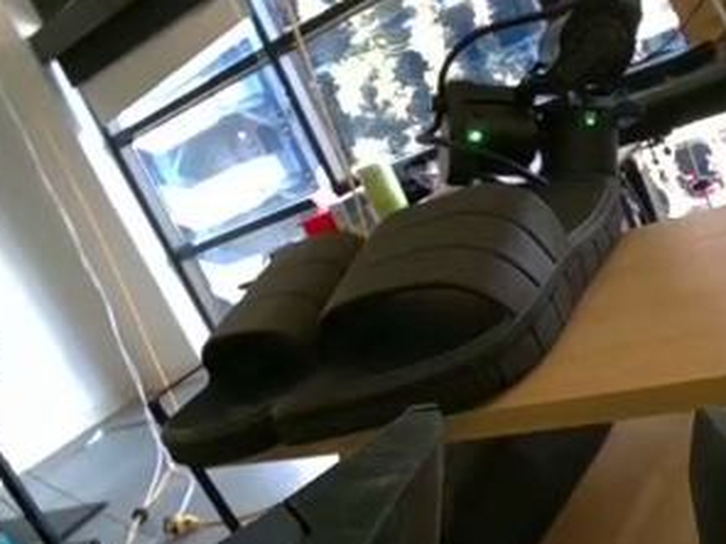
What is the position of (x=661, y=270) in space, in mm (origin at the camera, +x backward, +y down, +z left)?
(-340, -1, -133)

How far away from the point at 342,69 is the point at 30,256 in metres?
1.730

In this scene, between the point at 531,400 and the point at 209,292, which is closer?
the point at 531,400

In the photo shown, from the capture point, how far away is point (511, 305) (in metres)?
0.309

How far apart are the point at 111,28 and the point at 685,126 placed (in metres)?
3.500

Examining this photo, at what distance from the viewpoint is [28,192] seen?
13.414 ft

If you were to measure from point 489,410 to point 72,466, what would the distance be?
4177 mm

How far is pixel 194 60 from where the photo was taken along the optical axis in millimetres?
3922

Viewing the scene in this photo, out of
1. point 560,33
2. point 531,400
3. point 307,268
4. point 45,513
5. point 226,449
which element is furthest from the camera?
point 45,513

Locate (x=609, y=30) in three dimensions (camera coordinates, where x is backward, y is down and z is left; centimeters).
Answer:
(-55.8, -17.5, -17.8)

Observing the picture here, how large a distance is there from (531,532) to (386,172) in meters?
2.179

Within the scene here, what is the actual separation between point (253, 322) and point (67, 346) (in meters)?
3.924

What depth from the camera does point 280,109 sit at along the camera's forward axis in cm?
379.2

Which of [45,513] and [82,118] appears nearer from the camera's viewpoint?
[45,513]

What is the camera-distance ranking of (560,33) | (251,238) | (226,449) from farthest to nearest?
(251,238) → (560,33) → (226,449)

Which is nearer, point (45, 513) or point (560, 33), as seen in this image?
point (560, 33)

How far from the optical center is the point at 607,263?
395mm

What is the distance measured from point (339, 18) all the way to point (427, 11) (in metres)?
0.415

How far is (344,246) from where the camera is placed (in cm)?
44.9

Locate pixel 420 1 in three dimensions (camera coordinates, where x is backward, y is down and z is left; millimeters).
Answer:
(-3295, -1107, -248)

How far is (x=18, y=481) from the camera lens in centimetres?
323.7

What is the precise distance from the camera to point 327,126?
3712 mm

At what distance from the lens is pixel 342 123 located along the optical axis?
3.676m
